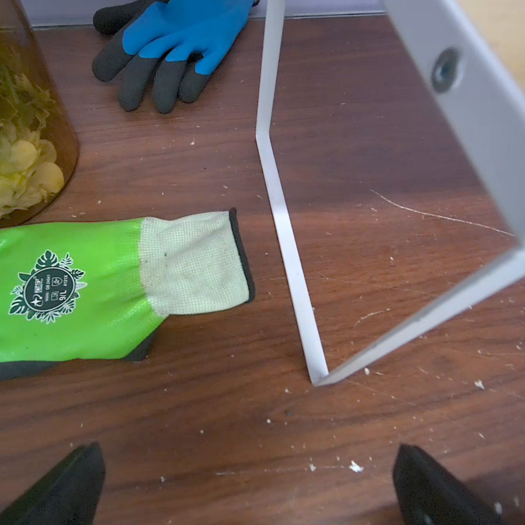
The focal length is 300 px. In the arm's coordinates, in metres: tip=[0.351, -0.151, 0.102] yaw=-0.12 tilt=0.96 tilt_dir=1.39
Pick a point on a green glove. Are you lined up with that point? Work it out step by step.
Green glove: pixel (3, 303)
Going straight down, the gripper lands at: (229, 448)
Gap right in the image ~ -0.136 m
Gap up in the image ~ 0.072 m
Image right, in the arm's axes = (cos(yaw), sin(yaw)) = (cos(-0.12), sin(-0.12)) = (0.993, -0.120)
Image up, in the arm's axes = (-sin(yaw), cos(yaw)) = (0.120, 0.993)
Move = gap right * image right + gap up * image up = -0.136 * (0.993, -0.120) + 0.072 * (0.120, 0.993) = (-0.126, 0.088) m
Target = tip + move = (0.351, -0.151) + (-0.126, 0.088) = (0.225, -0.063) m
Length of the move = sqrt((-0.126)**2 + 0.088**2) = 0.154 m
Lined up (within 0.02 m)? 0.154 >= 0.02, so no
